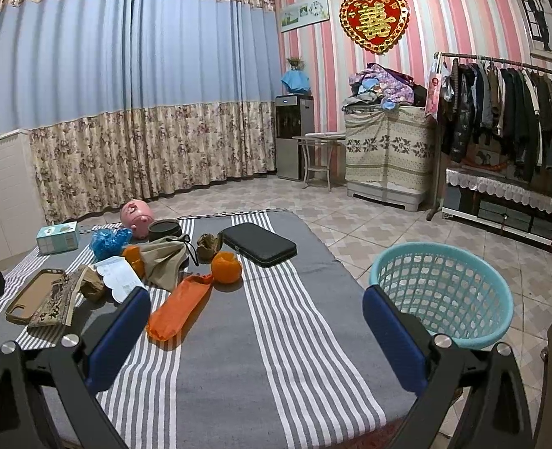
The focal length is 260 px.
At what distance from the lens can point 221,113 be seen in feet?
8.700

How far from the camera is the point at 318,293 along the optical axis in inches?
13.87

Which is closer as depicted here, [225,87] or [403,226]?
[403,226]

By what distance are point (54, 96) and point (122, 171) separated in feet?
3.415

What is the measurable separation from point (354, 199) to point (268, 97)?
1.717 meters

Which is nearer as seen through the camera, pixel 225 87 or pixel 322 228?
pixel 322 228

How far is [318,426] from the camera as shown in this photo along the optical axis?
16.3 cm

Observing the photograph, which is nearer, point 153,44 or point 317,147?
point 153,44

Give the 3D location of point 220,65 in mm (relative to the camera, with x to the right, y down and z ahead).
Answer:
(-594, -1784, 2438)

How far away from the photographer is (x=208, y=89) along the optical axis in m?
2.456

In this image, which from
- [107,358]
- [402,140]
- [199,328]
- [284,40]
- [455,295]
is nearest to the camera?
[107,358]

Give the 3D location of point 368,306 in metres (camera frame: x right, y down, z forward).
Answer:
(0.041, 0.036, 0.103)

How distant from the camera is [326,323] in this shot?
0.292 metres

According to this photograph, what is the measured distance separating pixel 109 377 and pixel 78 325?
302 mm

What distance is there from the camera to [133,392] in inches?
7.01

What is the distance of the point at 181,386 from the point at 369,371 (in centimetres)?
18.3

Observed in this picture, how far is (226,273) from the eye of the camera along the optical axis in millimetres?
362

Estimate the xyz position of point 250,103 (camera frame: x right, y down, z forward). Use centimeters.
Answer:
(-28.6, -145.1, 283.3)

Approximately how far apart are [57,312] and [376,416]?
0.366 meters

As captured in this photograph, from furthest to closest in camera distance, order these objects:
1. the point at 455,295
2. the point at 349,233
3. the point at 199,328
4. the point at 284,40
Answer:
the point at 284,40 → the point at 349,233 → the point at 455,295 → the point at 199,328

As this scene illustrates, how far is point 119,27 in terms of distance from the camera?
155.2cm

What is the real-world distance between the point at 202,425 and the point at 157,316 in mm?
162

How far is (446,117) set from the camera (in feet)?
5.379
